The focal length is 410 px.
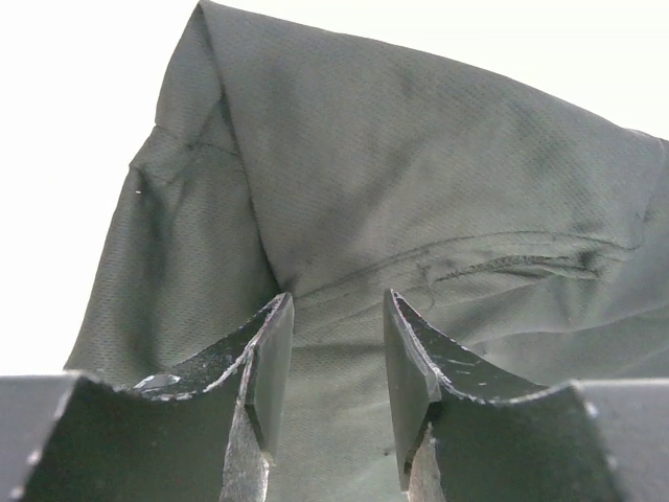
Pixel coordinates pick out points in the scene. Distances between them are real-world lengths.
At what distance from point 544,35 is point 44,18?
155mm

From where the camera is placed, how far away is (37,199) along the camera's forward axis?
125mm

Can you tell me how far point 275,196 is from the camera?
0.140 metres

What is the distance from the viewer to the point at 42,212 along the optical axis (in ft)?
0.416

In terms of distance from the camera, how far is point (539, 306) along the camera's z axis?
188 mm

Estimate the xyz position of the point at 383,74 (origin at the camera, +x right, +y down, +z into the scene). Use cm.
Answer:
(1.4, -5.8, 13.2)

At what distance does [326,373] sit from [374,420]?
0.042 metres

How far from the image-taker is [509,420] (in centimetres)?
4.5

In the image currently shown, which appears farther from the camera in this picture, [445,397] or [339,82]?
[339,82]

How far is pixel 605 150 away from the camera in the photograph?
0.153 meters

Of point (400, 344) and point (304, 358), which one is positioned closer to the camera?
point (400, 344)

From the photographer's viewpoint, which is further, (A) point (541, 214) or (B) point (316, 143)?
(A) point (541, 214)

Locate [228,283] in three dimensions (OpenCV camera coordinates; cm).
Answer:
(-4.0, 1.1, 14.8)

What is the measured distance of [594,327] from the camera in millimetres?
204

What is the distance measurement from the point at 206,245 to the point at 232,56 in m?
0.061

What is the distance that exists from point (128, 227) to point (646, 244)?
0.215m

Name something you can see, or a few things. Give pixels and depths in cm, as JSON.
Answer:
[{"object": "black cloth", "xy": [418, 157], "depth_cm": 14.5}]

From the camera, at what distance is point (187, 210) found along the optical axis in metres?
0.138
